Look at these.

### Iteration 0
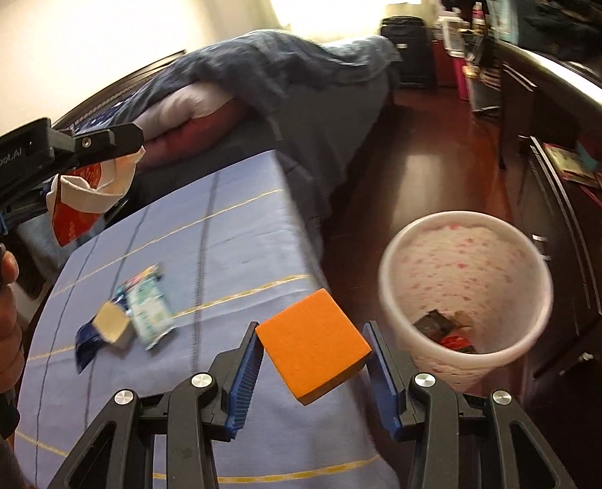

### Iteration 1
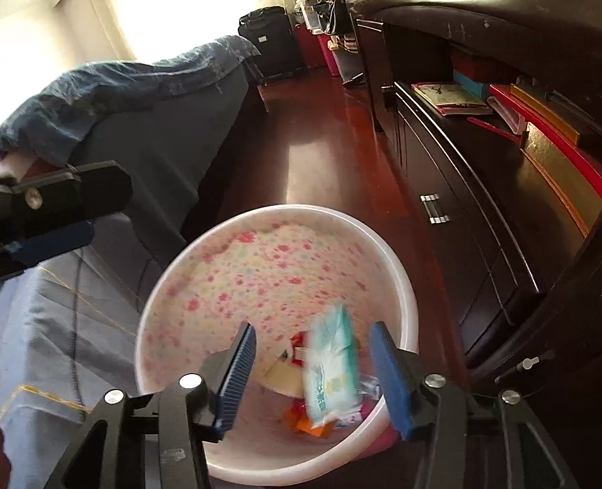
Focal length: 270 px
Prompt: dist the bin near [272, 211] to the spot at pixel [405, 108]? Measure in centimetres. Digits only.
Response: 48.2

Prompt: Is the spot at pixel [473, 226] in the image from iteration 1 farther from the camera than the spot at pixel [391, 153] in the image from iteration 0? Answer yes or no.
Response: No.

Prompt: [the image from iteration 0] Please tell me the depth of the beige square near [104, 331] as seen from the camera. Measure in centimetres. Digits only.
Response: 22.3

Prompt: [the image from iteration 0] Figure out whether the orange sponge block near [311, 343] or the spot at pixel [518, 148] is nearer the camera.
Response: orange sponge block near [311, 343]

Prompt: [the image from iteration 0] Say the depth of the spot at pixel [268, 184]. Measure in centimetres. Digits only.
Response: 37.3

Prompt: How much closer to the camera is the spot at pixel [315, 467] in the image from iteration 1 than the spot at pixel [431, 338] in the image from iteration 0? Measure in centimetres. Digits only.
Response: 33.7

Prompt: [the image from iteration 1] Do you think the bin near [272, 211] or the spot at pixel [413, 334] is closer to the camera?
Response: spot at pixel [413, 334]

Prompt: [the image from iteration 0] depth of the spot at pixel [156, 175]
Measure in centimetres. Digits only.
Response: 70.2

